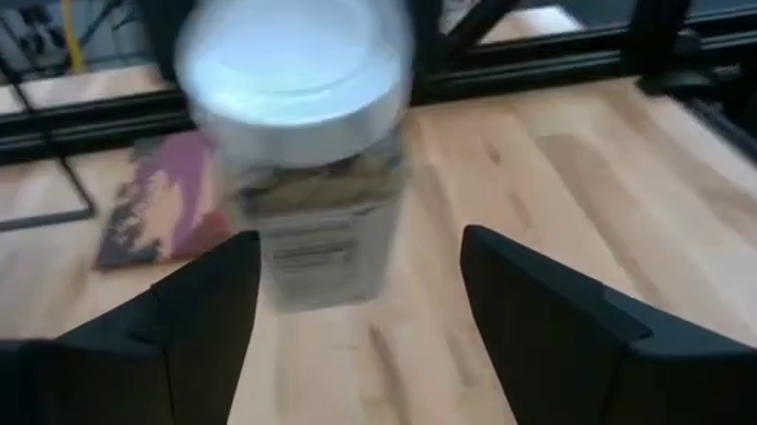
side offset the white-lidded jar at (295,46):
1.5 cm to the left
